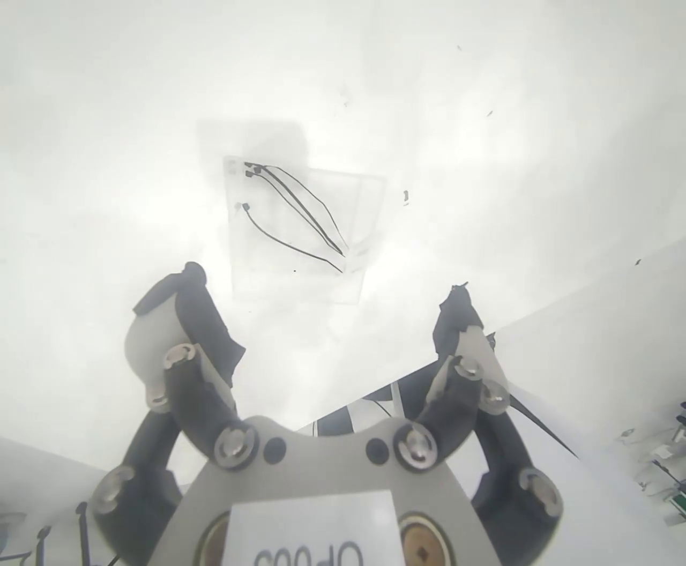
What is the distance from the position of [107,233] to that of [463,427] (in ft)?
0.777

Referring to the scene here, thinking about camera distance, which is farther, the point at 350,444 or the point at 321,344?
the point at 321,344

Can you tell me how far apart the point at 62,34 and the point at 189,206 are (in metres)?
0.096

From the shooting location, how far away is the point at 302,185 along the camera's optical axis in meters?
0.176

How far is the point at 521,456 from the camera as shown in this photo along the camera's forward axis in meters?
0.071

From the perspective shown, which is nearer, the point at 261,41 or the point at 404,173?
the point at 261,41

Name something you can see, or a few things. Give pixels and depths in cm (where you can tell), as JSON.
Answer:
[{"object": "flat clear bag", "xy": [367, 215]}, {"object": "small black scrap", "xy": [406, 198], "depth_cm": 19.2}]

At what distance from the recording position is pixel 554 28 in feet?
0.498

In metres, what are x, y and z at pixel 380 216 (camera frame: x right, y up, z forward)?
(0.041, 0.053, 0.196)

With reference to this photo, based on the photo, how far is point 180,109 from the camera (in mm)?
145

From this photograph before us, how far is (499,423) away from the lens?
0.078 meters

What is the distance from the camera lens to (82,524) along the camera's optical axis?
159.3cm

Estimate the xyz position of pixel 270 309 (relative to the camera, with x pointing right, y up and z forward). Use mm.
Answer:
(-55, -27, 224)

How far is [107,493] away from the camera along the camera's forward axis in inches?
2.42

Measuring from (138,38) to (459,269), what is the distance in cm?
27.9

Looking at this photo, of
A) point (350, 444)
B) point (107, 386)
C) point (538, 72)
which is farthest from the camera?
point (107, 386)

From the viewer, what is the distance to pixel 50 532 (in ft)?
5.285

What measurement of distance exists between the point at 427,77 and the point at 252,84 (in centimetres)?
11.1
